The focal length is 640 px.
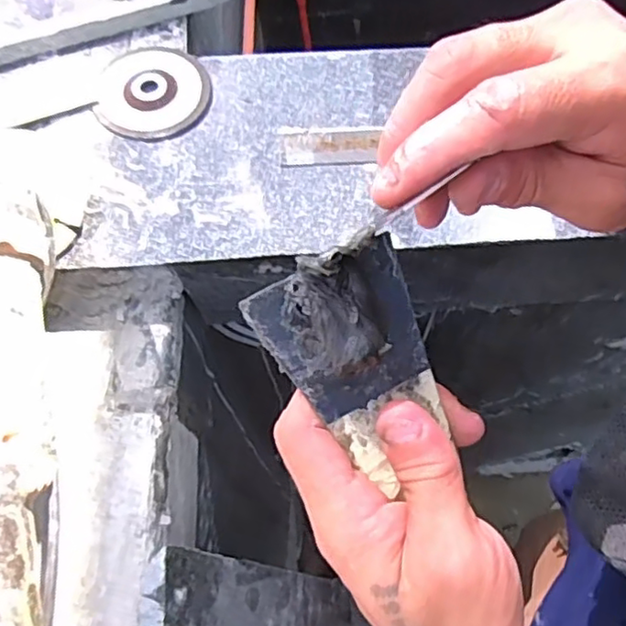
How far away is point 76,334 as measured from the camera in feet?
1.71

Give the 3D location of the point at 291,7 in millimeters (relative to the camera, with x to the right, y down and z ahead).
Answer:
(-57, -865, 1875)

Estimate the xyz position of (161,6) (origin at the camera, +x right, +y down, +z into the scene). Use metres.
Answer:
(-0.131, -0.268, 0.590)

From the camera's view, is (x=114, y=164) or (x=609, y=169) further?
(x=114, y=164)

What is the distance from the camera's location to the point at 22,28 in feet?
1.90

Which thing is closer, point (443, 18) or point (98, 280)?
point (98, 280)

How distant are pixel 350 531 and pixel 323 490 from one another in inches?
0.63

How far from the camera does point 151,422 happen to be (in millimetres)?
489

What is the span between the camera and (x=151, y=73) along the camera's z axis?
1.858 feet

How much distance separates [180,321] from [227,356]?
0.635 feet

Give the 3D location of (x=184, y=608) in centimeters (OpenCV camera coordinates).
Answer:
(-8.5, 19.8, 42.3)

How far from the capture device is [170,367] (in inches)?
20.09

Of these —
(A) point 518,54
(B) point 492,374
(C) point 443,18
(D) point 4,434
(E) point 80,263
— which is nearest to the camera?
(A) point 518,54

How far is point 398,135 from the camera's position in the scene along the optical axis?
20.8cm

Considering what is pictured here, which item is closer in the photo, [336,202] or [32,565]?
[32,565]

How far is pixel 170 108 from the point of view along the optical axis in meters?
0.55

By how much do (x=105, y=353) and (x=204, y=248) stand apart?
0.12m

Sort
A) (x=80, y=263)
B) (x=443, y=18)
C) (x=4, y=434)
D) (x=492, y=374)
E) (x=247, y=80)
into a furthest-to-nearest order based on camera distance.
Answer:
(x=443, y=18) → (x=492, y=374) → (x=247, y=80) → (x=80, y=263) → (x=4, y=434)

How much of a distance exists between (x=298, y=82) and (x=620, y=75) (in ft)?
1.37

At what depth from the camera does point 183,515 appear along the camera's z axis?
0.52 m

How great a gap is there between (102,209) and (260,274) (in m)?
0.13

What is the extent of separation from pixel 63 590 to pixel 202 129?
1.204 ft

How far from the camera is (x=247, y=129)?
1.791ft
